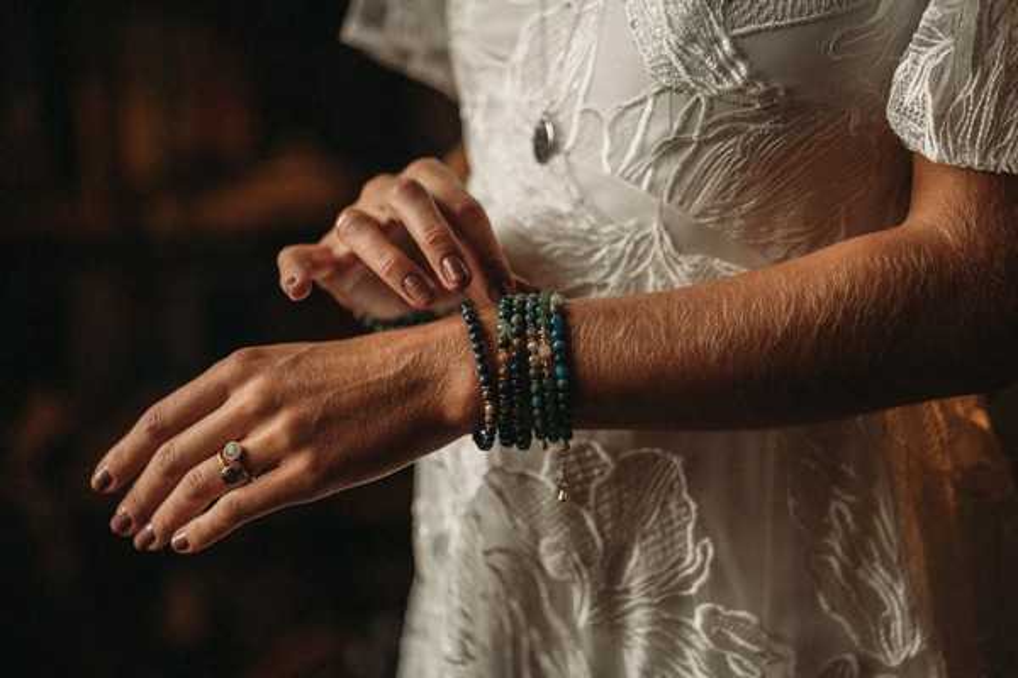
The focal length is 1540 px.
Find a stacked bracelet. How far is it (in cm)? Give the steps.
Pixel: (525, 375)
Endpoints: (520, 295), (560, 499)
Size in pixels = √((560 - 520)² + (499 - 295)²) = 208 px
Physical size ≈ 8.2 cm
Distance = focal length × physical size / size in pixels = 1540 × 8.2 / 208 = 60.7 cm
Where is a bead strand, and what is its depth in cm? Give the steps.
Pixel: (506, 373)
Endpoints: (506, 295), (506, 446)
Size in pixels = 446 - 295 = 151 px
Physical size ≈ 6.0 cm
Distance = focal length × physical size / size in pixels = 1540 × 6.0 / 151 = 61.2 cm
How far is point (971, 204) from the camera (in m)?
0.604
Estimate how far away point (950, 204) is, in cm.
60.8
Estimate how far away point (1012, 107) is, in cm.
58.7
